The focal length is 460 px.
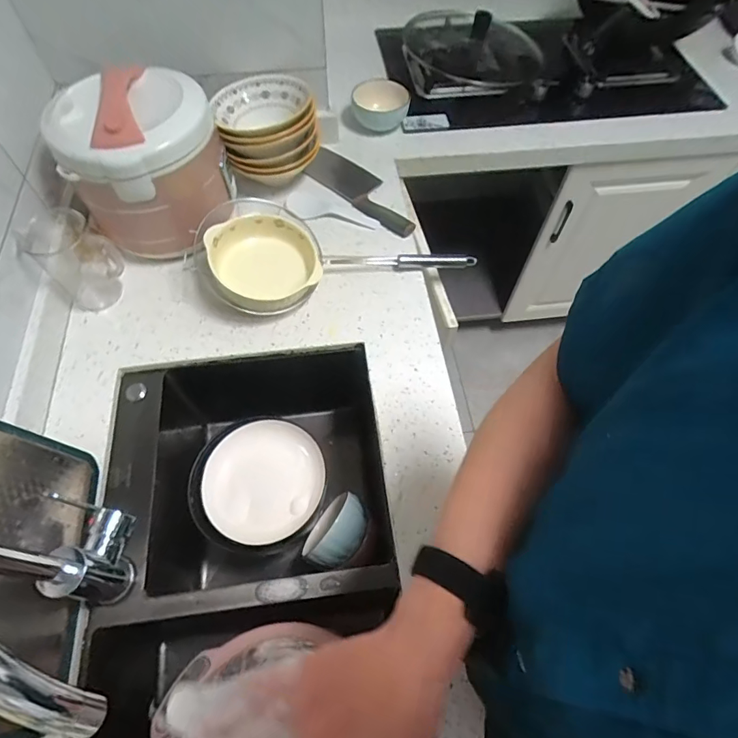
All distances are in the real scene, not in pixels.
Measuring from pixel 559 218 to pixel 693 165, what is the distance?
302 millimetres

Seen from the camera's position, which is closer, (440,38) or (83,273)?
(83,273)

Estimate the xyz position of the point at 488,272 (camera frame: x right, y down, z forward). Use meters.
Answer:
(0.449, -0.363, 1.745)

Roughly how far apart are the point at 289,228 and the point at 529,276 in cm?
86.0

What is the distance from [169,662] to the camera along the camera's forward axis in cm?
67.7

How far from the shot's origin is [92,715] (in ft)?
0.918

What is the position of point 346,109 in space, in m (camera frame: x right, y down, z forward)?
(-0.048, -0.549, 0.985)

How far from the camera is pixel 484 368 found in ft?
5.612

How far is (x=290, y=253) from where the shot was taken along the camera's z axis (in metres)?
0.779

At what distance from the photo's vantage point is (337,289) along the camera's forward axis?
78.1cm

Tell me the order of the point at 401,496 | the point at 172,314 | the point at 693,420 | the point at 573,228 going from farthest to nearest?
the point at 573,228 → the point at 172,314 → the point at 401,496 → the point at 693,420

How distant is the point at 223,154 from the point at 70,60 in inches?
12.23

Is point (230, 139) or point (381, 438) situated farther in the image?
point (230, 139)

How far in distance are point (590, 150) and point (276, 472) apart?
90.9 centimetres

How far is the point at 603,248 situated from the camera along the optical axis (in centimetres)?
130.5

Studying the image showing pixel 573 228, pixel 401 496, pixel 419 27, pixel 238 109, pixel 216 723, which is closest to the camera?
pixel 216 723

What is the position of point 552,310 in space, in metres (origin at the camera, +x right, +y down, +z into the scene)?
(0.606, -0.193, 1.537)

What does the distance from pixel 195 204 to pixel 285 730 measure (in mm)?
718

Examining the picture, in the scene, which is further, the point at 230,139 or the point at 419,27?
the point at 419,27

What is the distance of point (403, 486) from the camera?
2.007 feet

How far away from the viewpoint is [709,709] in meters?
0.190

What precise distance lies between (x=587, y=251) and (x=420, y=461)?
0.984 m

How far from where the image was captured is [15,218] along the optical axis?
0.649 meters
